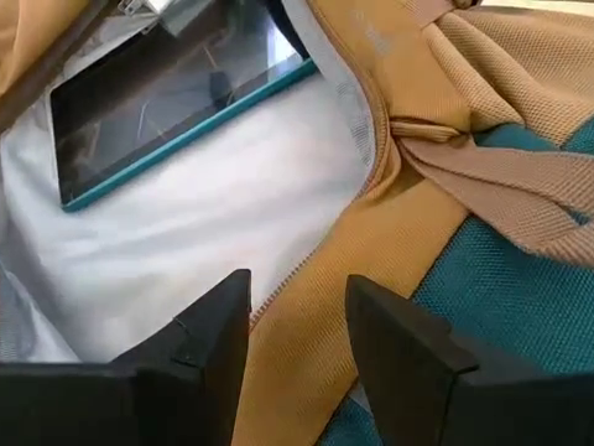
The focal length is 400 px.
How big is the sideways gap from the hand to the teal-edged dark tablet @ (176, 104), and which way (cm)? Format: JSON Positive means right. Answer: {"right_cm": -6.1}
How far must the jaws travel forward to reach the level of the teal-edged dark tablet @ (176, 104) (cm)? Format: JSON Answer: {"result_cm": 15.5}
